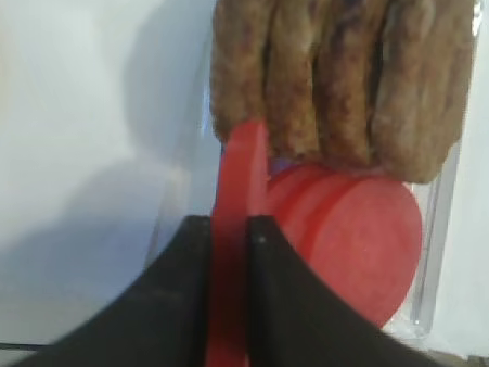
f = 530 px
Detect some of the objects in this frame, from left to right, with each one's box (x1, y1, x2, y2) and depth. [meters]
- red tomato slice: [268, 165, 333, 213]; 0.218 m
- red tomato slice: [272, 172, 358, 261]; 0.210 m
- red tomato slice: [301, 178, 422, 327]; 0.229 m

